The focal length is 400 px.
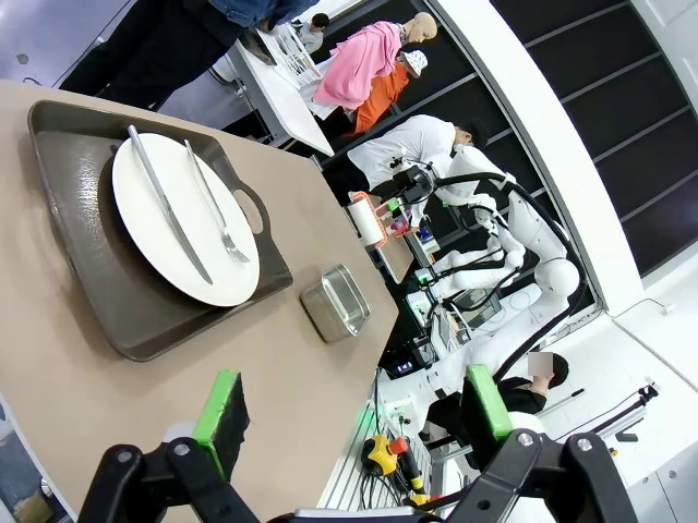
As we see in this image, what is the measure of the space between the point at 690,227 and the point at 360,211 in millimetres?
5391

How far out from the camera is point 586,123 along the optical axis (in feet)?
13.192

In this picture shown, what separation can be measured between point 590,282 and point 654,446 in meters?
2.783

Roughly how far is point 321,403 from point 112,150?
45.5 centimetres

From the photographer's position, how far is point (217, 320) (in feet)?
1.425

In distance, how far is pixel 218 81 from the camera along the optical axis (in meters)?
3.213

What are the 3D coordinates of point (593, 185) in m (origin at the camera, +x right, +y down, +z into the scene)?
(3.018, -1.007, 4.162)

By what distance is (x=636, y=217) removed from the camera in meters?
4.066

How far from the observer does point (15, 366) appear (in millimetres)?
205

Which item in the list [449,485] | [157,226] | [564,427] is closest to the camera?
[157,226]

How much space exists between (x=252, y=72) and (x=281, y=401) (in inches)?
48.92

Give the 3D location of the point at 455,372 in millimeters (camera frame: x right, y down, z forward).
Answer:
(315, 307, 1111)

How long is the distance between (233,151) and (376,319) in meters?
0.565

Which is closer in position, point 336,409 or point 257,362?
point 257,362

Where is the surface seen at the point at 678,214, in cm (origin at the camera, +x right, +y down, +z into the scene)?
(430.1, -69.7, 384.1)

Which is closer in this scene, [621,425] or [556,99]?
[621,425]

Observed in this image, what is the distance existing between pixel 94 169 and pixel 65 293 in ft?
0.534

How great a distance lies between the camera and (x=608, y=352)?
3.595m

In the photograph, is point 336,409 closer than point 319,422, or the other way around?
point 319,422

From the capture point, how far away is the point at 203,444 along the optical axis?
0.328 ft

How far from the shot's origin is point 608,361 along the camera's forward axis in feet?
11.423

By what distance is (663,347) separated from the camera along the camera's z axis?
2.986 metres

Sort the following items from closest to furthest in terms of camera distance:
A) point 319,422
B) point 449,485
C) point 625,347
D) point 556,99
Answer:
point 319,422
point 449,485
point 625,347
point 556,99
